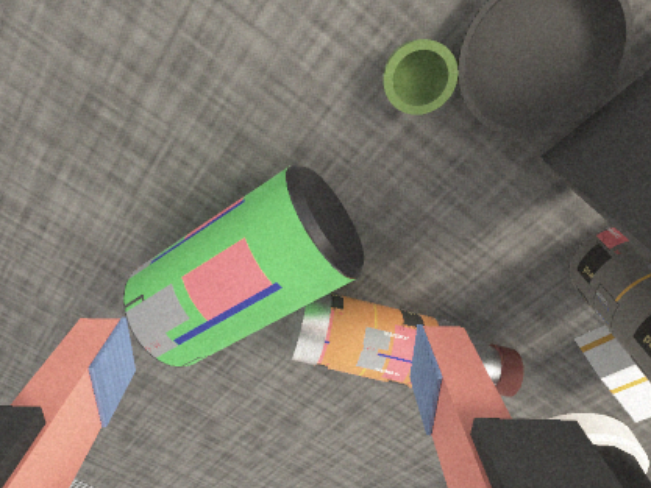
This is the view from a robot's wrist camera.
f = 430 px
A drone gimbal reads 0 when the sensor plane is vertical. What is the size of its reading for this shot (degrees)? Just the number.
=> 58
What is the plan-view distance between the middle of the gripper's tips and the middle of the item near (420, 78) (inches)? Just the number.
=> 3.4
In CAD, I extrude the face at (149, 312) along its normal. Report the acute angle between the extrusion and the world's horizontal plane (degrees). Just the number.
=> 56
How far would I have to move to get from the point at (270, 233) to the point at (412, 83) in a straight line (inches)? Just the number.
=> 4.0
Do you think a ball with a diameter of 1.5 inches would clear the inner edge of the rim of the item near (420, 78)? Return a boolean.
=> False
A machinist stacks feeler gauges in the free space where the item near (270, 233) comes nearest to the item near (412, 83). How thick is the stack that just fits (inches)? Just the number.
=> 2.0
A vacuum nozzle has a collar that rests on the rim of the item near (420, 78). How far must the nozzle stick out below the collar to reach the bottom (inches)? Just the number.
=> 0.5
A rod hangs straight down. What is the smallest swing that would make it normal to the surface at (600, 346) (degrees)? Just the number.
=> 90
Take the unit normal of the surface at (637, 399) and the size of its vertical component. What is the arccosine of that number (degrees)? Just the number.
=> 0
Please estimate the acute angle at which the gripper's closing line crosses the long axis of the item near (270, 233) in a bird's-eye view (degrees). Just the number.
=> 37
